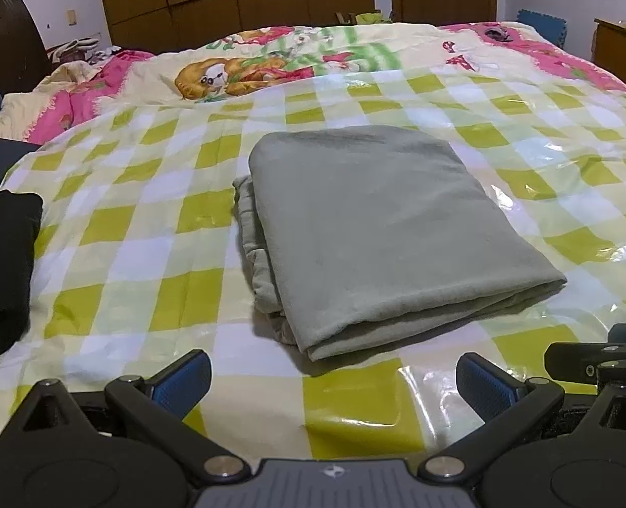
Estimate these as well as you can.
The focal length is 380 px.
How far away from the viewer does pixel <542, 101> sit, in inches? around 19.9 in
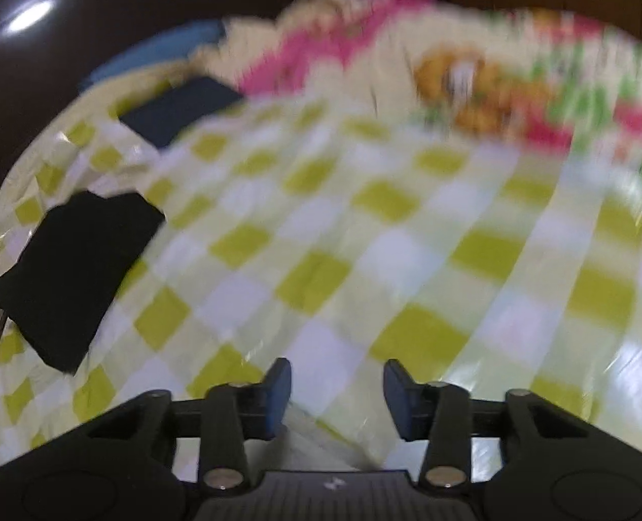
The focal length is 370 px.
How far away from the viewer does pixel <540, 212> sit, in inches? around 12.4 in
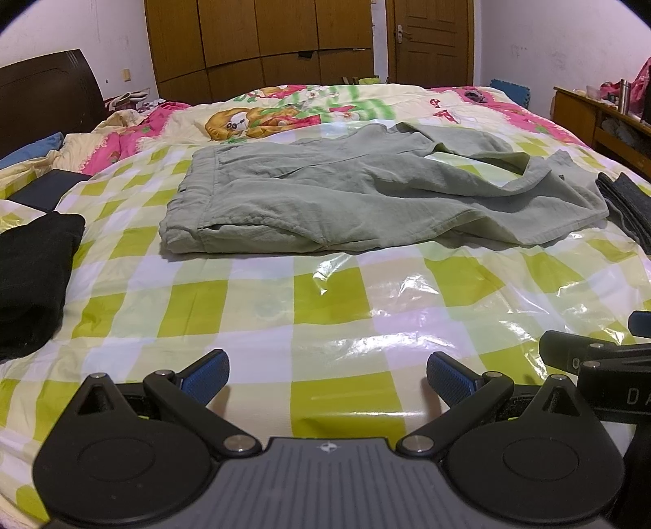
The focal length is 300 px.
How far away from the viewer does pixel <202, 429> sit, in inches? around 2.5 in
